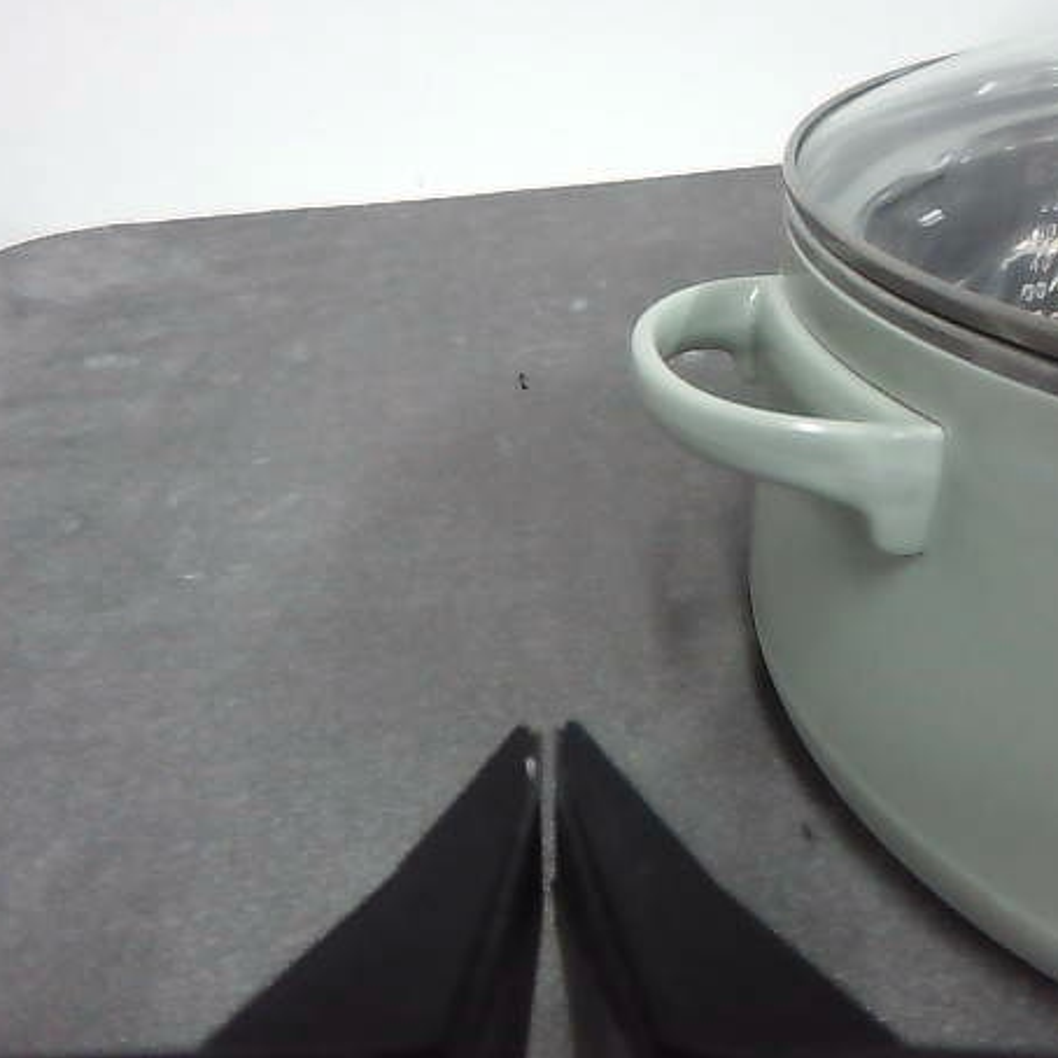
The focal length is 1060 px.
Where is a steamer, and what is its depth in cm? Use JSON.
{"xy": [1045, 642], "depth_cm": 16.9}
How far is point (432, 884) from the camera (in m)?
0.089
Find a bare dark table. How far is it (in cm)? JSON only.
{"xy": [203, 548], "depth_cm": 38.6}
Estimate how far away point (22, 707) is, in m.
0.322
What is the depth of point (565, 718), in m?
0.299
